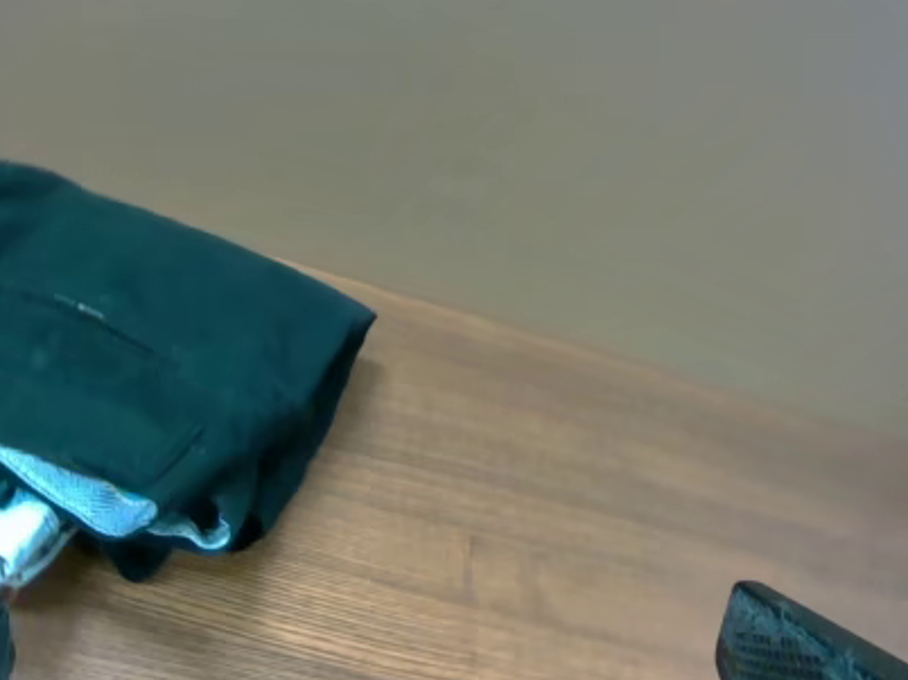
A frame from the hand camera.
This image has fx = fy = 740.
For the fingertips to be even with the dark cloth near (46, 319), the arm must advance 23cm.
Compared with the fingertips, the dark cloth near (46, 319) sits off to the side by 14cm left.
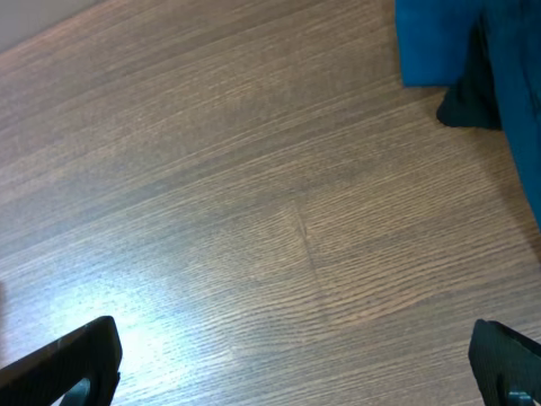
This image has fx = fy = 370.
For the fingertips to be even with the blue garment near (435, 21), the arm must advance 24cm.
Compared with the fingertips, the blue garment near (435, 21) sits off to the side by 10cm right.
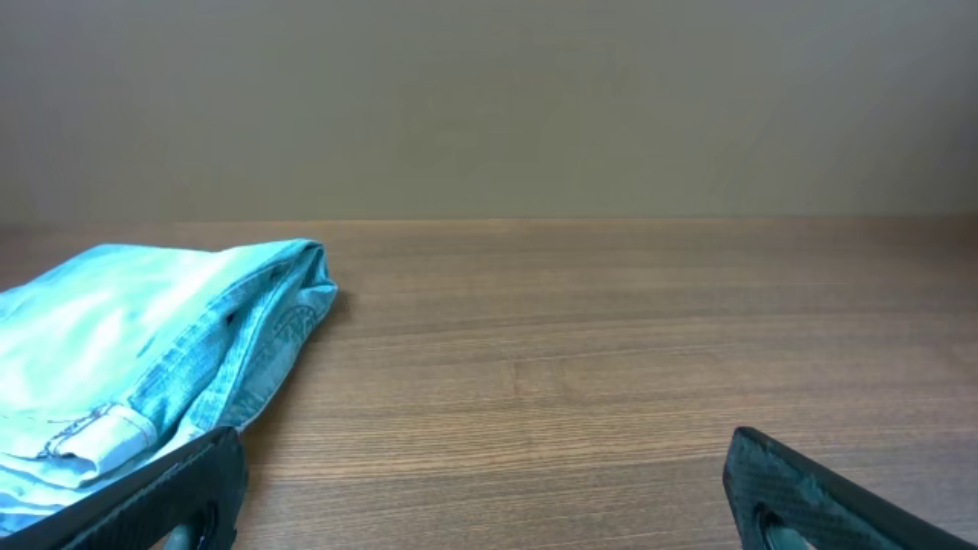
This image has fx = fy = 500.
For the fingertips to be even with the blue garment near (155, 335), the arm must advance 20cm.
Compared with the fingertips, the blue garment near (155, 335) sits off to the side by 22cm left.
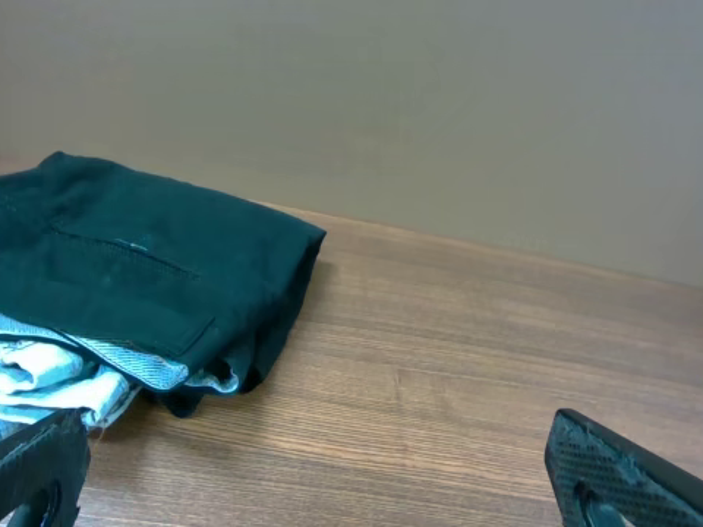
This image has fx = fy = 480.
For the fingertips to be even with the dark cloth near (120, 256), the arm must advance 23cm.
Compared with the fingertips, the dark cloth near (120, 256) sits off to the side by 14cm left.
